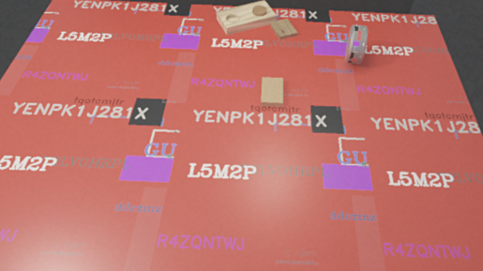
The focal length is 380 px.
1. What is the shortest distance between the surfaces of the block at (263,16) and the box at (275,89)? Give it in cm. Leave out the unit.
18.2
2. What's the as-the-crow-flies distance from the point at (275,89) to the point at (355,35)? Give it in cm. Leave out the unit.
21.4
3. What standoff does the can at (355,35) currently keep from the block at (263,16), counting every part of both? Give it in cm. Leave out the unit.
19.2
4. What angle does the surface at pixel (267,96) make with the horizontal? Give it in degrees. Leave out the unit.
0
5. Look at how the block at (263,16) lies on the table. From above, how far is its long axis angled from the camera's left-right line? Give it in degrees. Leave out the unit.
23
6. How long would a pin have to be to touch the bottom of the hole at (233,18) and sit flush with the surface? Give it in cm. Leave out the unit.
1.1
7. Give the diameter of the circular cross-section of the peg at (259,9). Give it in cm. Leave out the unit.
3.7
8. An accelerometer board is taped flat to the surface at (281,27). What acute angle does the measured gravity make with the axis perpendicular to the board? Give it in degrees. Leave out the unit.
1
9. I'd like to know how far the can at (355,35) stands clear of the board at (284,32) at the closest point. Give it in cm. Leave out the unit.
12.4
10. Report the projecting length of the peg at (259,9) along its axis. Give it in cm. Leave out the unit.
0.8
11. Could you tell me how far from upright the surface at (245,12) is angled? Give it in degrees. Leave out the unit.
89
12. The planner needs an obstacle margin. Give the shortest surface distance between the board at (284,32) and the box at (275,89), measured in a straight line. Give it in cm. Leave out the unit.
14.7
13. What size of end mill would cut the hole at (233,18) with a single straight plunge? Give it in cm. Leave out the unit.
3.7
